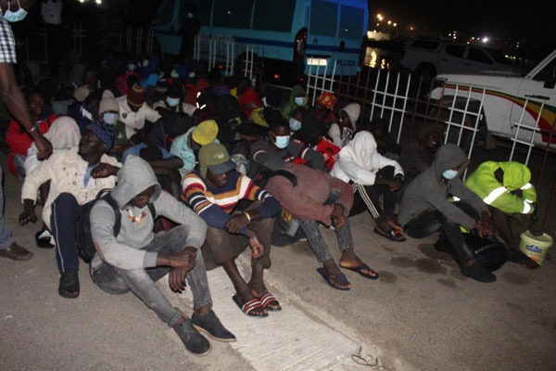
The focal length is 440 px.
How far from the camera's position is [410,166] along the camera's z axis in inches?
222

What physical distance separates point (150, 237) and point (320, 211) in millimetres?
1509

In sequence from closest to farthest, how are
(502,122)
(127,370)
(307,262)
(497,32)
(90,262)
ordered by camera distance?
(127,370) → (90,262) → (307,262) → (502,122) → (497,32)

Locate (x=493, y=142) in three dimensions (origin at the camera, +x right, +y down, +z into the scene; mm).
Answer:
(3747, -749, 7727)

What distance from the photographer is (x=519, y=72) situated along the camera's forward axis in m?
8.55

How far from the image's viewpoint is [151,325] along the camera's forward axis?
10.9ft

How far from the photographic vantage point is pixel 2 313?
3.27 meters

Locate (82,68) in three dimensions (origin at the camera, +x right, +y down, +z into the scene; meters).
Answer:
(-3.75, -2.25, 8.51)

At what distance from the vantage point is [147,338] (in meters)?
3.19

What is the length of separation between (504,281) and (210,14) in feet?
31.0

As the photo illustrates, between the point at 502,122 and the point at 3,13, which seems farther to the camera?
the point at 502,122

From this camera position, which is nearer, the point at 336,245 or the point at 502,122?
the point at 336,245

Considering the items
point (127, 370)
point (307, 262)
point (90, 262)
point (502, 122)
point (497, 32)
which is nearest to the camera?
point (127, 370)

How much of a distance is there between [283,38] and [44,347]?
8.05 metres

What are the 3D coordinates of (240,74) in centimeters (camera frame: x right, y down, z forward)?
(-82, -242, 971)

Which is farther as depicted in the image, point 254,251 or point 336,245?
point 336,245

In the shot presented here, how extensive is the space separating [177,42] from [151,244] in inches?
384

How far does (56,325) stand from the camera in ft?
10.6

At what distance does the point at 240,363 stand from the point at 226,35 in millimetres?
9125

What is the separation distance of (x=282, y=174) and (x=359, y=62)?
8.19 m

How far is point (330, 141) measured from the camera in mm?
6121

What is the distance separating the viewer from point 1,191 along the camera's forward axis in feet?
12.1

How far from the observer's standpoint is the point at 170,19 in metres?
12.2
